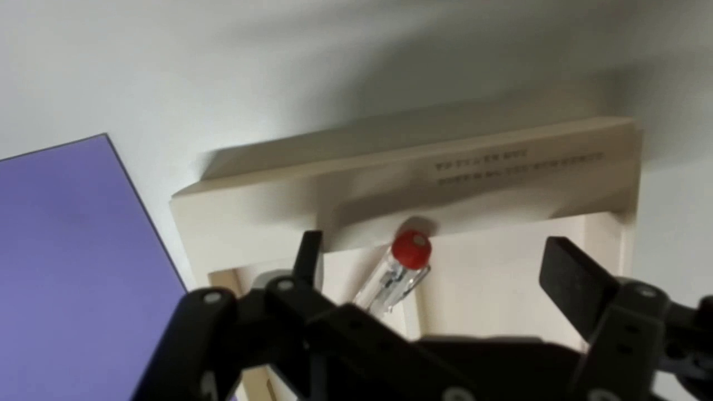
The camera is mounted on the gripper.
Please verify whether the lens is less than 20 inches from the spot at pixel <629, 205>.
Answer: Yep.
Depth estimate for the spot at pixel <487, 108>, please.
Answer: About 7.0 inches.
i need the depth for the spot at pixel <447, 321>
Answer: About 8.7 inches.
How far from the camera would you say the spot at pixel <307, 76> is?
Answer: About 6.8 inches.
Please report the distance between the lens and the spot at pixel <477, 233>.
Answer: About 7.9 inches.
